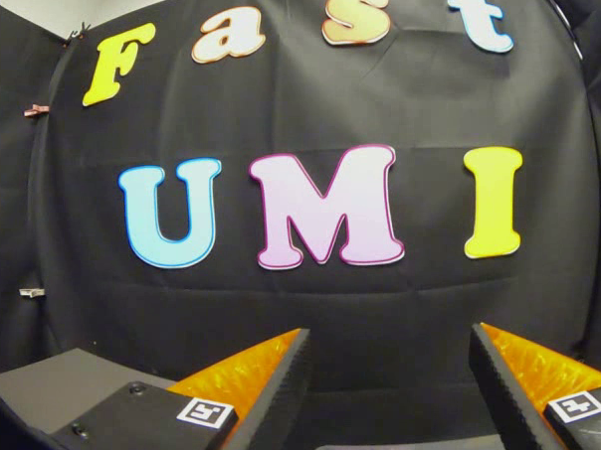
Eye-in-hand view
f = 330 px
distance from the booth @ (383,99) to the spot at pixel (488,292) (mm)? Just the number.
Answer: 624
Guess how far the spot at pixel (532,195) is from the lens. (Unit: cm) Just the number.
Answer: 67.2
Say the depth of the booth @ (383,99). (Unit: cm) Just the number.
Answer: 75.2
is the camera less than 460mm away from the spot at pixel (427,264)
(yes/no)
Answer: No
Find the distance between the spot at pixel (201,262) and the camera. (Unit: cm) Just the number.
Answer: 83.9
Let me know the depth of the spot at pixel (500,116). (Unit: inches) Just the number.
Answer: 27.2
